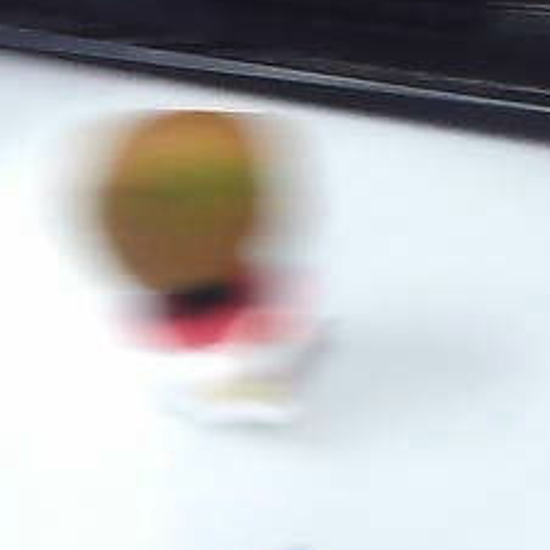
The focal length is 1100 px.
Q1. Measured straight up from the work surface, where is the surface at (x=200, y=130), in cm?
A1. 10.9 centimetres

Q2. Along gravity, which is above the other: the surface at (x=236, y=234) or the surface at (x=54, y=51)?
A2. the surface at (x=236, y=234)

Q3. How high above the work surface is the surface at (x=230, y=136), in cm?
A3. 10.7 centimetres

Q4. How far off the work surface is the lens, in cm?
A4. 31.4 centimetres

